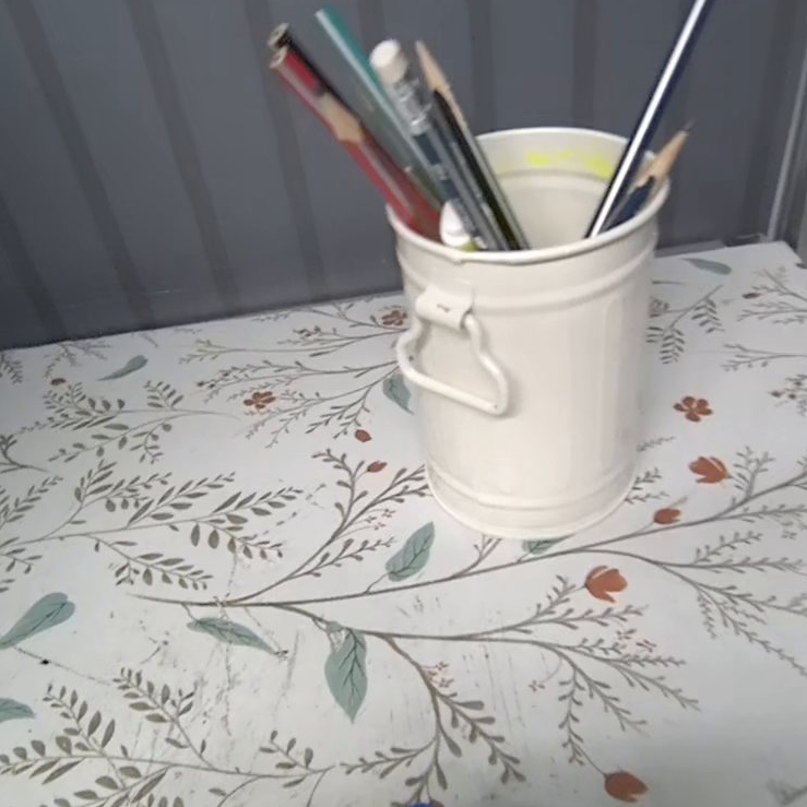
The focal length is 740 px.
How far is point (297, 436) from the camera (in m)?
0.354
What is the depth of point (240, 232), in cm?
44.7
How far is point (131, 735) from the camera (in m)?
0.249
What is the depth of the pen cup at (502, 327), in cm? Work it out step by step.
Actual size ≈ 8.2 cm
Endpoints: (409, 316), (645, 345)
Size in the image = sqrt((645 - 409)^2 + (345 - 316)^2) = 238 px
Distance = focal length * actual size / size in the image = 740 * 8.2 / 238 = 25.5 cm
